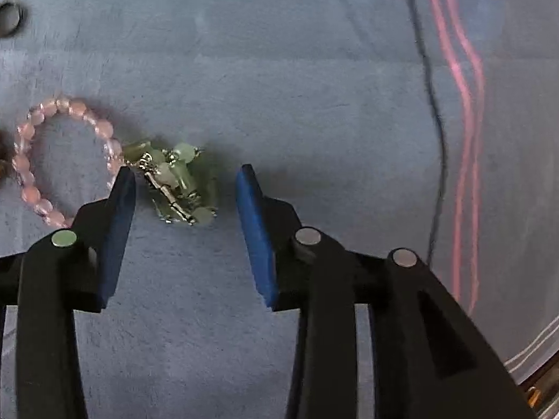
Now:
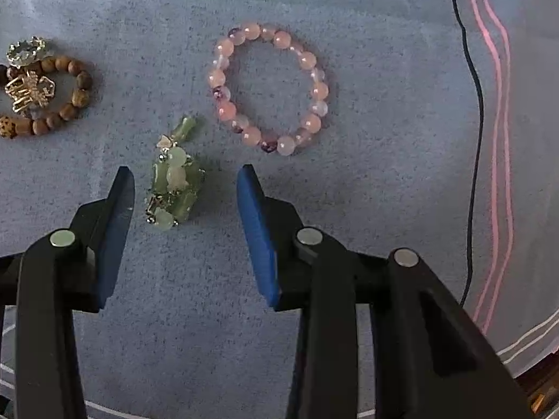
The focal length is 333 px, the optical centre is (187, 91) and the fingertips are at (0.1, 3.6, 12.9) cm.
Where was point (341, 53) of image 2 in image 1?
[270, 112]
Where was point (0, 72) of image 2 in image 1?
out of view
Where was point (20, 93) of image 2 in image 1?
out of view
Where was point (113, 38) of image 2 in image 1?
[24, 103]
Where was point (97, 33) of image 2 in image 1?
[9, 97]
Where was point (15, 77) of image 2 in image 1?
out of view
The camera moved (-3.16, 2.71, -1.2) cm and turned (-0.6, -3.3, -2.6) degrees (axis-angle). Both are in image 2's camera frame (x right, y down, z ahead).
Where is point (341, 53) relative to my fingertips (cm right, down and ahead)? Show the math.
Same point in image 1: (270, 112)
Lens distortion: noticeable, but triangulation still works here
Without the rotation = (270, 112) rotated by (0.6, 3.3, 2.6) degrees = (290, 113)
Shift in y = 113 − 53 = 60 px
Pixels from centre = 113 − 91 = 22 px
Depth = (focal length × move down − pixels from centre × move ahead) / shift = (333 × 2.71 − 22 × (-1.2)) / 60 = (902.43 − (-26.4)) / 60 = 928.83 / 60 = 15.5 cm
Right of the camera ≈ 7.8 cm
Down from the camera ≈ -1.9 cm
From the fingertips = (right, down, depth) − fingertips = (7.8, -1.9, 15.5) − (0.1, 3.6, 12.9) = (7.7, -5.5, 2.6) cm
Between the fingers? no
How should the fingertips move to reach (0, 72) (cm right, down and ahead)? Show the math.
Same point in image 1: out of view, so can't triangulate
Estimated depth ≈ 15.2 cm
Right of the camera ≈ -9.7 cm
Down from the camera ≈ -1.0 cm
From the fingertips = (right, down, depth) − fingertips = (-9.7, -1.0, 15.2) − (0.1, 3.6, 12.9) = (-9.8, -4.6, 2.3) cm
Between the fingers? no
